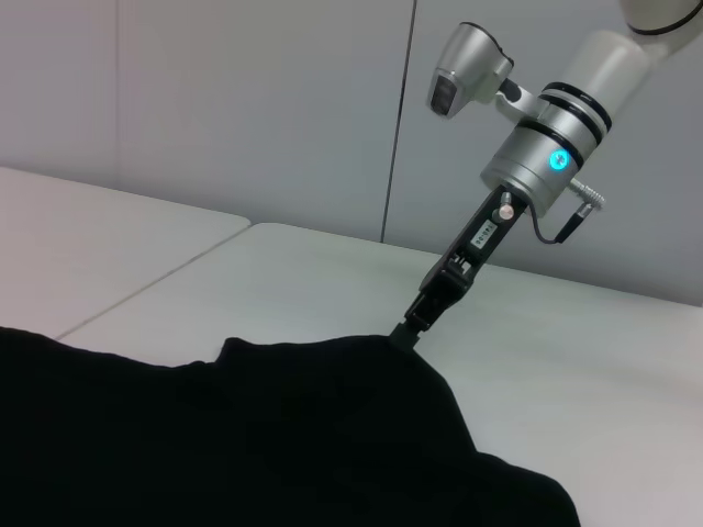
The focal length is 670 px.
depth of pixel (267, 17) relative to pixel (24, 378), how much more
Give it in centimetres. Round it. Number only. 34
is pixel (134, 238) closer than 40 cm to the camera no
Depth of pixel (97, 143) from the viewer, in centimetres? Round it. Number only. 88
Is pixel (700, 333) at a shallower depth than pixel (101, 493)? no
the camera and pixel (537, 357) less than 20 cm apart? no
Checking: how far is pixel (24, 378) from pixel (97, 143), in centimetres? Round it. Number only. 51
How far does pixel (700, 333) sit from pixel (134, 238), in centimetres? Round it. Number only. 59
